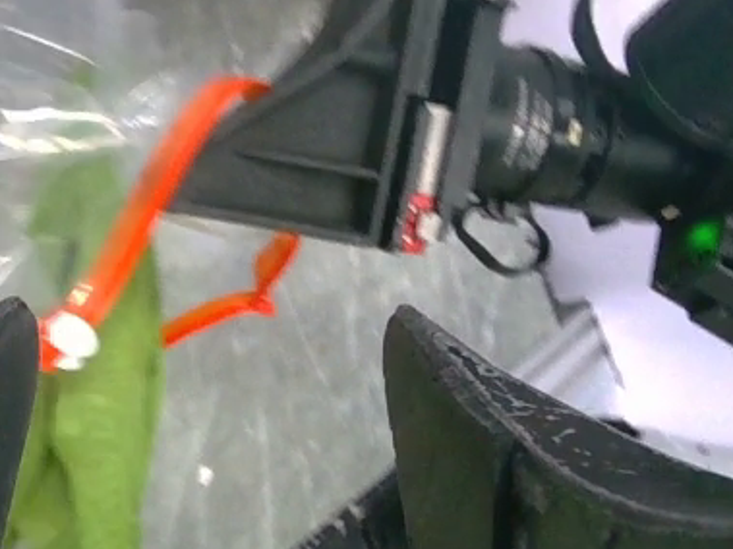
The image puts the spot at pixel (563, 441) at a depth of 3.5 inches.
The image puts the spot at pixel (329, 124) at a depth of 11.0 inches.
The image puts the spot at pixel (703, 341) at a depth of 32.3 inches.
The image puts the spot at pixel (142, 43) at a depth of 20.2 inches.
The image puts the spot at pixel (629, 246) at a depth of 32.6 inches.
The image puts the spot at pixel (223, 455) at a depth of 20.0 inches.
A string stretched from the spot at pixel (329, 124) to the spot at pixel (142, 43) would measure 11.2 inches.
The estimated depth of the spot at pixel (449, 540) from the camera is 4.1 inches.
